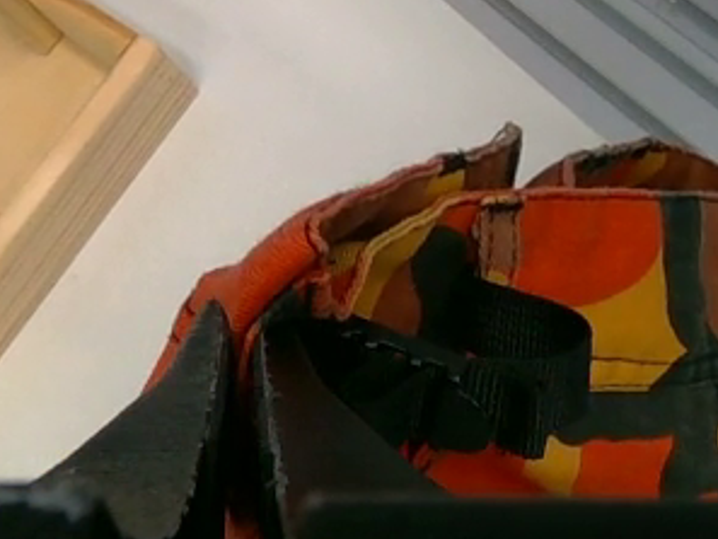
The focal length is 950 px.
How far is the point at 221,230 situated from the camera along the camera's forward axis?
477 millimetres

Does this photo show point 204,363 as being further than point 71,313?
No

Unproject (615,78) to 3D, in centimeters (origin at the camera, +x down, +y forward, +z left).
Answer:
(-9.3, 47.0, -12.4)

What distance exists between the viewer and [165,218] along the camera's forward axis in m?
0.487

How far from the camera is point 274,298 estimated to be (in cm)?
13.4

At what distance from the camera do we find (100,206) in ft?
1.591

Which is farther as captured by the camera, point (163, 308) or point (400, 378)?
point (163, 308)

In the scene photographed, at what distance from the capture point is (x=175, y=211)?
19.16 inches

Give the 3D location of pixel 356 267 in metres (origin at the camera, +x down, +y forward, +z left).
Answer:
(0.000, 0.141, 0.001)

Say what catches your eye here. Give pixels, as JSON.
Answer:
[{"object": "black strap", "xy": [472, 363]}, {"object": "waistband", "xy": [593, 291]}]

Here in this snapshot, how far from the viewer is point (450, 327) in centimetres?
15.7

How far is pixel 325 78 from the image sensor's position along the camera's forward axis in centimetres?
48.7

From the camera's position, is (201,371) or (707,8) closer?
(201,371)

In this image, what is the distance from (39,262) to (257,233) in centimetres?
11.3

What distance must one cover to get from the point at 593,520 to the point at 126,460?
59 millimetres

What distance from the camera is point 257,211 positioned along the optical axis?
476 millimetres

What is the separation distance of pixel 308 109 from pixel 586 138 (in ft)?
0.451

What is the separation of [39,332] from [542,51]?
0.295 m
